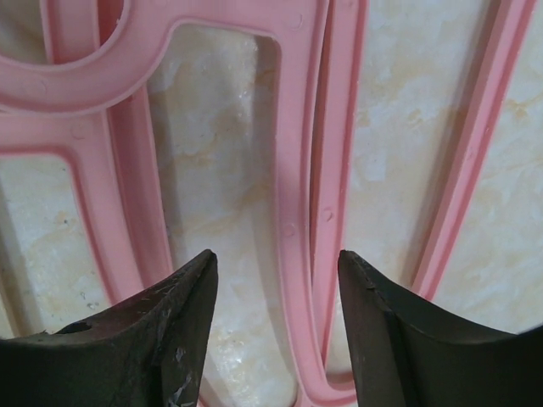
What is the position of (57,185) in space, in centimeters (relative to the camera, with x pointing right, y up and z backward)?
(-8.6, 0.7, -15.2)

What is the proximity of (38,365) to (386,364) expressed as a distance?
66 millimetres

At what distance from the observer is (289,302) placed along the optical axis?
0.631 feet

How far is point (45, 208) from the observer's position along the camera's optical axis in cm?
15.4

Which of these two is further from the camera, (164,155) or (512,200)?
(512,200)

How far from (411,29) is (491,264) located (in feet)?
0.513

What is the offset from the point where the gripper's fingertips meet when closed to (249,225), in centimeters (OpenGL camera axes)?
(-1.4, 1.1, -2.9)

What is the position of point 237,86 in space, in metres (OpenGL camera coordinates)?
(-0.014, 0.048, -0.152)

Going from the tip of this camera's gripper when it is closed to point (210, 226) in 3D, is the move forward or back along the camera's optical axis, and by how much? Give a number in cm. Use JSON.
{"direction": "forward", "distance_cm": 2.5}

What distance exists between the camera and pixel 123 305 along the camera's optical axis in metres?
0.091

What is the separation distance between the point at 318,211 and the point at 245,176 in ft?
0.127

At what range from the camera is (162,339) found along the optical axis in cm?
8.1

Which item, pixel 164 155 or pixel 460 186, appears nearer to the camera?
pixel 164 155

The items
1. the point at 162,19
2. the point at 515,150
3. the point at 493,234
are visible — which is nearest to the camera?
the point at 162,19

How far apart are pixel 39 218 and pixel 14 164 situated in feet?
0.077

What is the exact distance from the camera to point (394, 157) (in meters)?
0.181

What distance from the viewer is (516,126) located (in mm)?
190

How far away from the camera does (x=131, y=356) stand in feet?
0.212

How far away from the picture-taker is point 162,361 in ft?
0.263

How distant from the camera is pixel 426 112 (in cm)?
17.5

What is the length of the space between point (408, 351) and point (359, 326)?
4.1 cm

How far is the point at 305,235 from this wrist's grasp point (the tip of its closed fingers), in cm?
3.2

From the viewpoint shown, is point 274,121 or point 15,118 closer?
point 15,118

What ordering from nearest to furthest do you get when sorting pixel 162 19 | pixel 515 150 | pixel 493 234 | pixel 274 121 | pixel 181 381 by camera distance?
pixel 181 381 → pixel 162 19 → pixel 274 121 → pixel 515 150 → pixel 493 234

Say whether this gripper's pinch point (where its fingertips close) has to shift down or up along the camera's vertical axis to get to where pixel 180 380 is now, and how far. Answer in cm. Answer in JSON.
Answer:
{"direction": "down", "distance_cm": 2.4}

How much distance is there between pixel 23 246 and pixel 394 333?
0.508 feet

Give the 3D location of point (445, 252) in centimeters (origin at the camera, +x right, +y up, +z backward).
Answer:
(10.3, -2.9, -21.1)
